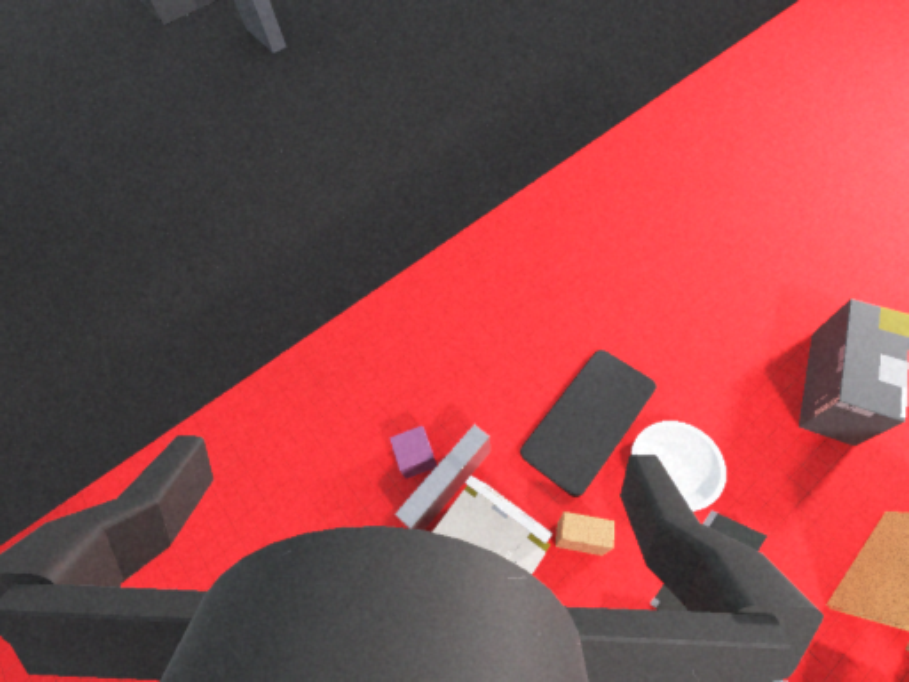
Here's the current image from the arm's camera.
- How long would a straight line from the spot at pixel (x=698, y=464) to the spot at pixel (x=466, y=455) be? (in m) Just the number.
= 0.236
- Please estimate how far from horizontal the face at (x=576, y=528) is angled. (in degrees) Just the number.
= 0
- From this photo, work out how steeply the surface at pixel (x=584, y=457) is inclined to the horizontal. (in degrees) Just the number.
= 0
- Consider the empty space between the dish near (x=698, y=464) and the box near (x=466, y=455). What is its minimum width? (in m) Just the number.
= 0.139
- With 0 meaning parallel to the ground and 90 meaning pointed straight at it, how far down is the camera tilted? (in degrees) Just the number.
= 61
